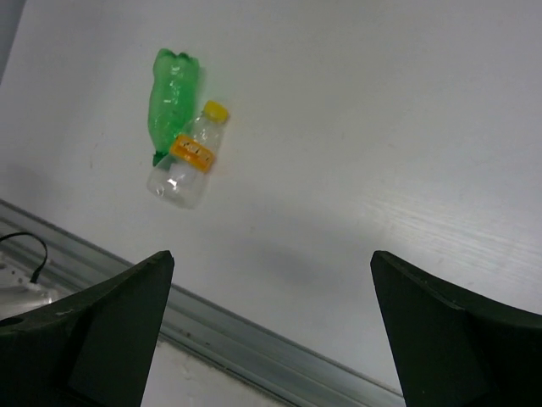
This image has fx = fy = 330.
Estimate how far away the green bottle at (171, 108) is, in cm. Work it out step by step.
Real size ≈ 6.0 cm
Opposite edges: (149, 106), (194, 111)
Size in the image = √((194 - 149)² + (111 - 106)²) = 45 px
Distance from the camera = focal length · real size / size in the image = 330 · 6.0 / 45 = 44.0 cm
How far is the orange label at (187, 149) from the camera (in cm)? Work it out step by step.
Real size ≈ 5.4 cm
Opposite edges: (174, 142), (211, 163)
Size in the image = √((211 - 174)² + (163 - 142)²) = 43 px
Distance from the camera = focal length · real size / size in the image = 330 · 5.4 / 43 = 41.4 cm
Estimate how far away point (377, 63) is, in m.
0.417
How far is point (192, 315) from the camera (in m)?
0.466
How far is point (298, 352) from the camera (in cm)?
41.9
